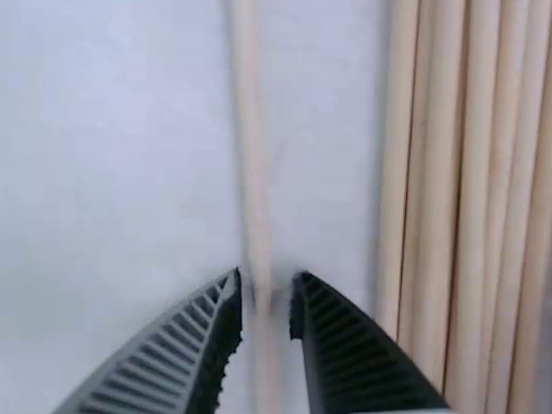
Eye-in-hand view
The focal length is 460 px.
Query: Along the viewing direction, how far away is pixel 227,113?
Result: approx. 11.5cm
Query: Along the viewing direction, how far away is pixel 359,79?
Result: approx. 11.2cm
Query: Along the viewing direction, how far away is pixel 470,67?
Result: approx. 11.3cm
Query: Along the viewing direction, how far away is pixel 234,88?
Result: approx. 11.3cm
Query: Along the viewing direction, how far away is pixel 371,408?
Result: approx. 9.5cm
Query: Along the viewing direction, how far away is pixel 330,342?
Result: approx. 11.3cm
